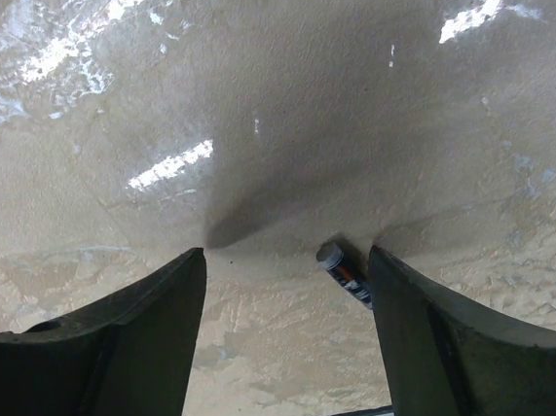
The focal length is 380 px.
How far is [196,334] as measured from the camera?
0.134 m

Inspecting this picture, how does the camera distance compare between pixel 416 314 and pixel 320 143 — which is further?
pixel 320 143

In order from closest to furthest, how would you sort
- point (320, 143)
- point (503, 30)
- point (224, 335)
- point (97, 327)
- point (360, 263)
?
point (97, 327)
point (503, 30)
point (320, 143)
point (360, 263)
point (224, 335)

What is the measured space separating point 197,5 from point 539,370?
11.0 centimetres

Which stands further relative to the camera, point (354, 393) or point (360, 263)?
point (354, 393)

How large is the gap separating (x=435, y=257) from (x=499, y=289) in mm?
33

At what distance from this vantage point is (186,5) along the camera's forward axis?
4.13 inches

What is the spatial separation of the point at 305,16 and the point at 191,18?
3.2 cm

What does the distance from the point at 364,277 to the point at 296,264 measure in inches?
1.12

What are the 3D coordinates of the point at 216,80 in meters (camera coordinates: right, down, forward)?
(-0.018, -0.039, 0.116)

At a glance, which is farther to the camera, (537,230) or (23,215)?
(23,215)

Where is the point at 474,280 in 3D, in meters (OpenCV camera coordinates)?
(0.079, 0.029, 0.150)

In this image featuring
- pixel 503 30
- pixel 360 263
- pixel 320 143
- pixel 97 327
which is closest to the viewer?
pixel 97 327

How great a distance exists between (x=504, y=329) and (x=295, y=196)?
81 millimetres

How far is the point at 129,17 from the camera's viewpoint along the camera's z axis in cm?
10.9

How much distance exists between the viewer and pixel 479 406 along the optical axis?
2.48 inches

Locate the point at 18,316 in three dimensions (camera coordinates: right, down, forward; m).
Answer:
(-0.135, 0.057, 0.202)

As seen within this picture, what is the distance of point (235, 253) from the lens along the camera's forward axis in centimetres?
15.7

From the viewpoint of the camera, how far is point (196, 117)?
124 millimetres

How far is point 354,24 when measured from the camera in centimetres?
10.2

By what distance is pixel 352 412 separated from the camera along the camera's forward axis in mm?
221

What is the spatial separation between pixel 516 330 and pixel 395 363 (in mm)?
49

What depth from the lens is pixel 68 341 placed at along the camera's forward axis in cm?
5.8
